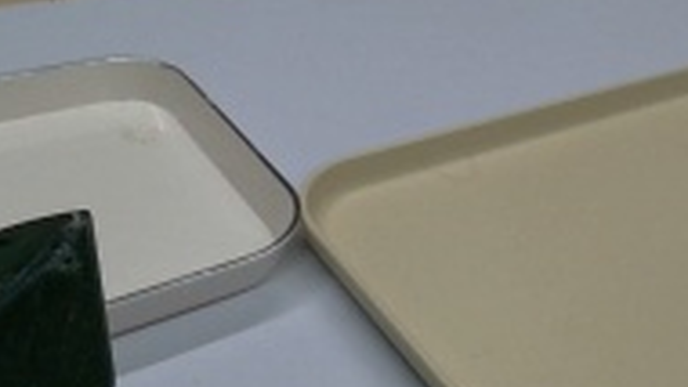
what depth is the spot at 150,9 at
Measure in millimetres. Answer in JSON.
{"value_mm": 433}
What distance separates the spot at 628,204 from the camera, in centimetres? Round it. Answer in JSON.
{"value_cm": 30}
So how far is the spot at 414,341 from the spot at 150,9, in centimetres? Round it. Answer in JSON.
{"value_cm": 28}
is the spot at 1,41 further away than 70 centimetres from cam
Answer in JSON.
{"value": false}
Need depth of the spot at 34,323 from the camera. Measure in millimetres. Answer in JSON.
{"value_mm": 82}
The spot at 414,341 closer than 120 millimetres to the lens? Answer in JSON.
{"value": false}
